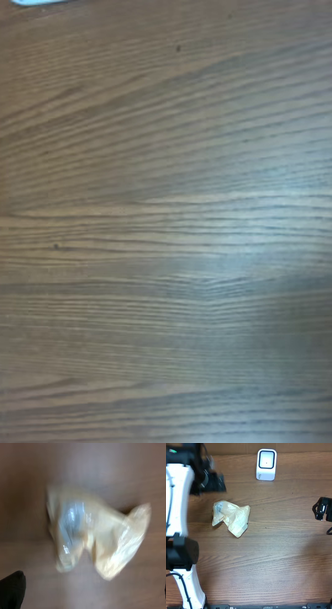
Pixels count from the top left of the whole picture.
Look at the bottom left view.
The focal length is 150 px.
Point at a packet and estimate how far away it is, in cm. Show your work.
Position in the image: (92, 537)
Edges: (48, 524), (140, 546)
Apparent size = sqrt((140 - 48)^2 + (546 - 524)^2) = 95 px
True size ≈ 17.7 cm
Distance = focal length * true size / apparent size = 150 * 17.7 / 95 = 27.9 cm
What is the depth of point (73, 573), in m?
0.319
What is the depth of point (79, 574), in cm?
32.3
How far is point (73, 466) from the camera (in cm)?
26.4
